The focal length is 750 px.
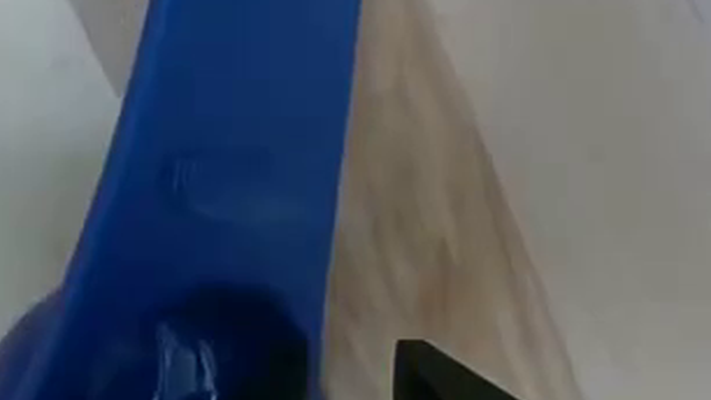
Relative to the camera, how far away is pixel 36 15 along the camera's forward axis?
0.108m

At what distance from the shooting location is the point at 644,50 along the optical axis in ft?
0.367

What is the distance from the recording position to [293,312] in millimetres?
110

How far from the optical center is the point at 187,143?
0.101 metres

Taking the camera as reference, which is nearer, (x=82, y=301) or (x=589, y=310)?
(x=82, y=301)

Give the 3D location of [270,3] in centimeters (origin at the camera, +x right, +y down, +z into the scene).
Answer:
(-1.2, -2.6, 10.2)

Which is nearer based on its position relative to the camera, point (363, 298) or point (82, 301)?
point (82, 301)

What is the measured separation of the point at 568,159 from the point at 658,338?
32mm

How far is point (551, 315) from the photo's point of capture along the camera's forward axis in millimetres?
118

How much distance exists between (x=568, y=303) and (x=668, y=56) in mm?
38

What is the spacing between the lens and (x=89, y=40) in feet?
0.356

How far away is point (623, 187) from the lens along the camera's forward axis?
11.5cm

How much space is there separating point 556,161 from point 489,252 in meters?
0.016

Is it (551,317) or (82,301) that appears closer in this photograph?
(82,301)

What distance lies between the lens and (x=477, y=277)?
11.7cm

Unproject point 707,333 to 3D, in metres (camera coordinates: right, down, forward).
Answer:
(0.053, 0.021, 0.119)

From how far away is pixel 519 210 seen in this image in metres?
0.115

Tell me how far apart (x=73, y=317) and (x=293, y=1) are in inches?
2.02

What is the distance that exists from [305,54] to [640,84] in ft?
0.157

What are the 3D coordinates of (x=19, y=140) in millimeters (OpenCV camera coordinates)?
(-51, -9, 111)
